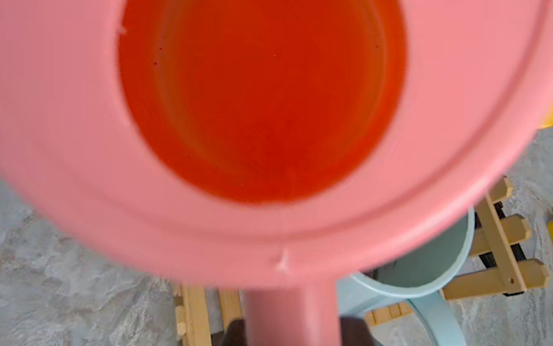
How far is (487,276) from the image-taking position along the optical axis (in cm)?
41.5

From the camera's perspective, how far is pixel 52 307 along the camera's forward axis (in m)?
0.427

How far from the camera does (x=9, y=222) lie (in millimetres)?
439

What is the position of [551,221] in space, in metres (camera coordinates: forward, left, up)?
(0.570, -0.374, -0.059)

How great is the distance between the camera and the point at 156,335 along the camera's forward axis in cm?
43.7

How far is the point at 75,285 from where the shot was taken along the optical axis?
17.16 inches

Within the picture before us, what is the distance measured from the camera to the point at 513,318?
20.42 inches

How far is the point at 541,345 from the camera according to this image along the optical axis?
0.516 metres

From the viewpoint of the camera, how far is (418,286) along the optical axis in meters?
0.268

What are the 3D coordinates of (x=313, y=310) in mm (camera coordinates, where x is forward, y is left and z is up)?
(68, -6, -19)

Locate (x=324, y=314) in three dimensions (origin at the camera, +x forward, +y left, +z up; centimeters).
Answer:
(6.9, -0.8, -2.0)

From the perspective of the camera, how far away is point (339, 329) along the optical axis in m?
0.073
